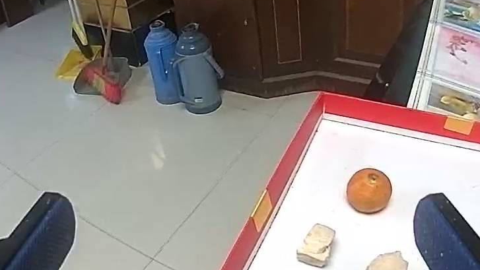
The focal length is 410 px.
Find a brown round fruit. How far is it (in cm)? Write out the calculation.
Pixel: (367, 189)
Endpoints: (358, 211), (379, 170)
Size in pixels = √((379 - 358)² + (211 - 170)²) = 46 px
Actual size ≈ 3.2 cm
Distance = focal length × actual size / size in pixels = 410 × 3.2 / 46 = 28.5 cm
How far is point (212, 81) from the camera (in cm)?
172.7
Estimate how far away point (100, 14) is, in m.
2.138
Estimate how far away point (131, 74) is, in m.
2.151
